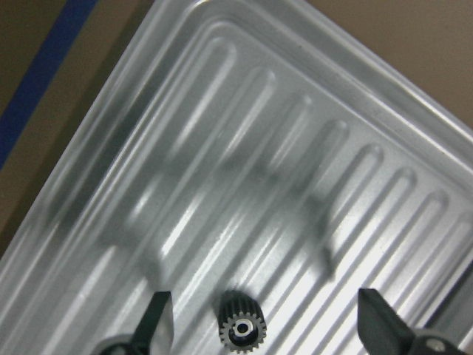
how far is the hand from the ribbed metal tray at pixel (250,154) at the finger tips roughly 69 mm
sideways move needed to align with the small black toothed bearing gear at pixel (242,325)? 10 mm left
Seen from my wrist camera, is the small black toothed bearing gear at pixel (242,325) above or below my line, and how far? 8 mm down
